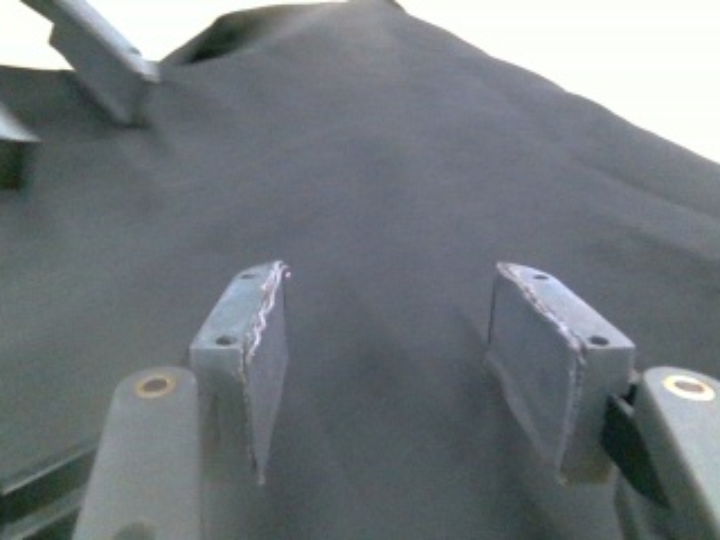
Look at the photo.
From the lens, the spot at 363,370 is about 13.9 cm away.
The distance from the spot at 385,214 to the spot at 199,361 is 12.5 cm.
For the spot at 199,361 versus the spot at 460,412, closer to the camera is the spot at 199,361.
